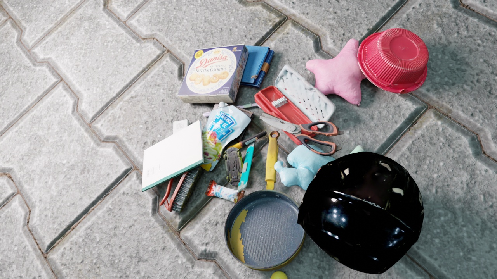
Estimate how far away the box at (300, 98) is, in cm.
96.9
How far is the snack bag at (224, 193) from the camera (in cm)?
94.9
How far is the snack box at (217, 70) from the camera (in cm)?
106.5
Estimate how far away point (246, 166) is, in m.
0.933
